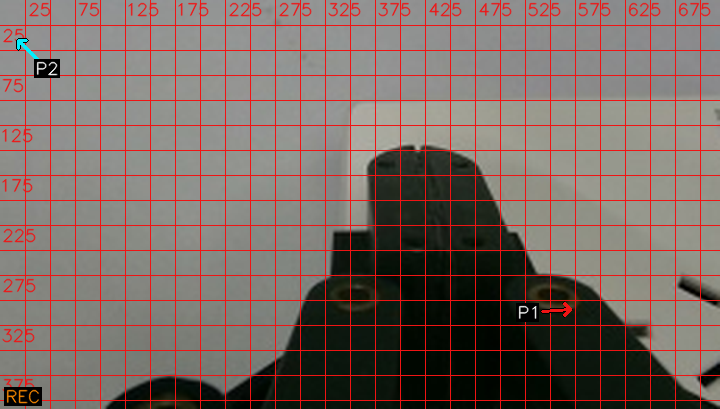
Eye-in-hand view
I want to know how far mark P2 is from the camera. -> 17 cm
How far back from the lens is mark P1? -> 7 cm
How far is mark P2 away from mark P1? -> 17 cm
